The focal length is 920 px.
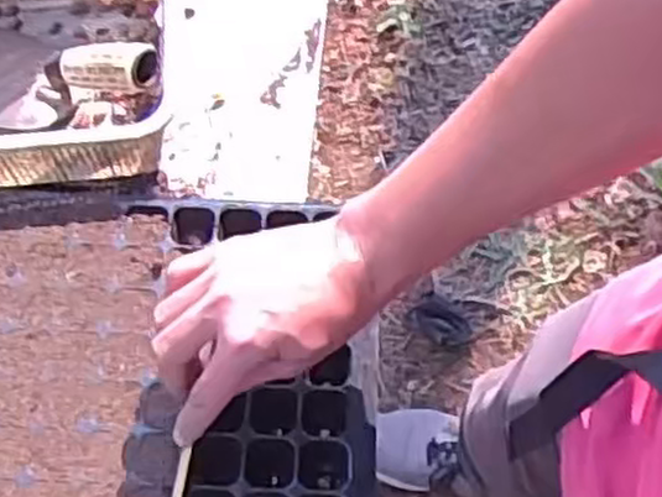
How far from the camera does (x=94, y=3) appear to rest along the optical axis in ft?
2.41

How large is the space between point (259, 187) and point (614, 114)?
321 mm

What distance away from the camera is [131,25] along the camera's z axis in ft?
2.39

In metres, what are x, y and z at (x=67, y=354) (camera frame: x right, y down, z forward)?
(-0.162, 0.065, 0.566)

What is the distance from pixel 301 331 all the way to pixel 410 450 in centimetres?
82.4

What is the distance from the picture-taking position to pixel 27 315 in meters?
0.57

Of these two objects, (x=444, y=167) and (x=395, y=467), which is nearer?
(x=444, y=167)

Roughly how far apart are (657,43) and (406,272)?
171 millimetres

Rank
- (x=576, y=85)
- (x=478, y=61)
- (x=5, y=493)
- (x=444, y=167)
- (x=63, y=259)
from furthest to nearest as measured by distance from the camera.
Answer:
(x=478, y=61) > (x=63, y=259) > (x=5, y=493) > (x=444, y=167) > (x=576, y=85)

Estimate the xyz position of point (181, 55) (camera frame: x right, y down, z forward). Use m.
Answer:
(-0.117, -0.152, 0.716)

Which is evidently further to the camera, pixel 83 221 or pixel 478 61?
pixel 478 61

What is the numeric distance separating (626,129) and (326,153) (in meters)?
1.08

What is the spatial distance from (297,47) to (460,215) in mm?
327

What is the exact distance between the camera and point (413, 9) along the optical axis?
1.57m

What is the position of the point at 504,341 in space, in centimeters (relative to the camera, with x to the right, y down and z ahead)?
(25.0, 13.5, 133.3)

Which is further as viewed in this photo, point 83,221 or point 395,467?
point 395,467

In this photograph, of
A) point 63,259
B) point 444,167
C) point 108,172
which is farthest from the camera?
point 108,172

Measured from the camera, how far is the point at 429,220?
0.46m

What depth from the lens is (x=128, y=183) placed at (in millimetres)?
669

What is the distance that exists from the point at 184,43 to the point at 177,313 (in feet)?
0.98

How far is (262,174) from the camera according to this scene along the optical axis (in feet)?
2.23

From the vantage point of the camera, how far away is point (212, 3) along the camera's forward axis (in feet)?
2.46

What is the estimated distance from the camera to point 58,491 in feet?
1.73
